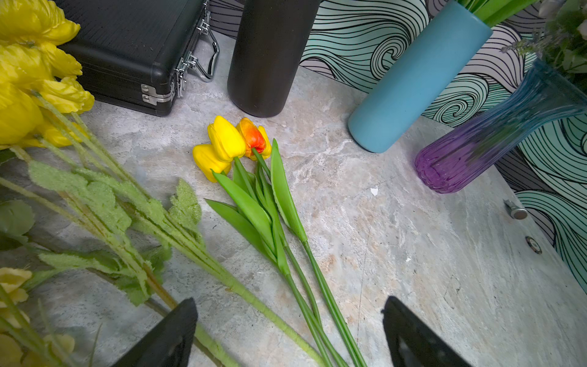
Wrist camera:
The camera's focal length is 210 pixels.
How far does the yellow tulips at (225,140) lie from the point of view of this shot?
Answer: Approx. 0.218 meters.
Give me the depth of the blue vase at (413,83).
Answer: Approx. 0.317 meters.
closer to camera: the surface at (185,305) or the surface at (432,72)?
Answer: The surface at (185,305).
